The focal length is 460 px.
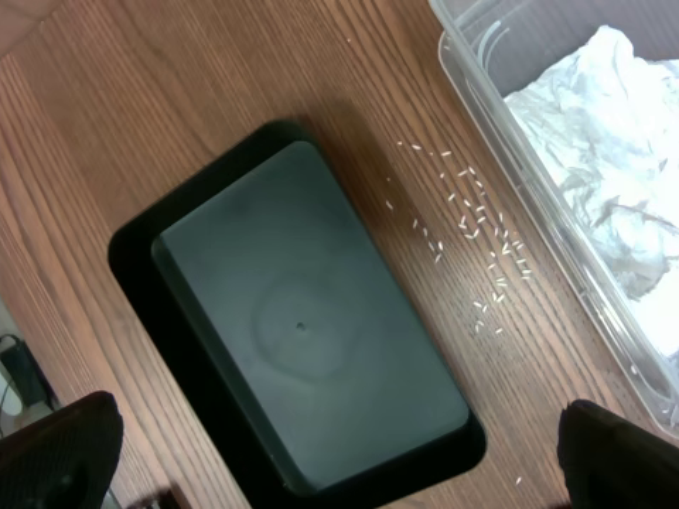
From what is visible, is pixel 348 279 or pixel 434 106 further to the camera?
pixel 348 279

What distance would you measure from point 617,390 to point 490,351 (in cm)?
9.0

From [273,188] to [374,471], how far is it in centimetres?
23.7

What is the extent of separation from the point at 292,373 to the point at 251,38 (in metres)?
0.264

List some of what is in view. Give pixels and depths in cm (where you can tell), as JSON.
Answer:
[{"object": "black tray", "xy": [297, 325], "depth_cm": 36.6}, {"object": "tub", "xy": [620, 317]}]

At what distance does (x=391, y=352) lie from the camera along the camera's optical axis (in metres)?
0.351

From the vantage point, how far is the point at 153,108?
1.235 ft

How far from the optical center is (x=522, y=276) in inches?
12.76

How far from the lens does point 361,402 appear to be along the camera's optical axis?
360 mm

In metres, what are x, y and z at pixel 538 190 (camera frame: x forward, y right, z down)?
(0.308, 0.134, -0.043)

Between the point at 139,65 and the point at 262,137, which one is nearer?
the point at 262,137

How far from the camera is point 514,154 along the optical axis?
1.020 ft

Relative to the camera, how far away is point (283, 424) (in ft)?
1.246

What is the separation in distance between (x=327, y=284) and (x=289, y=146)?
11.0cm

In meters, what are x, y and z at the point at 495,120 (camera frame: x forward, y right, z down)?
(0.310, 0.106, -0.090)

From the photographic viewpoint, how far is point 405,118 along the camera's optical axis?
13.01 inches

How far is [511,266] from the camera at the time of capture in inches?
12.80

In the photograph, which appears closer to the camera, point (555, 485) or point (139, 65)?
point (555, 485)
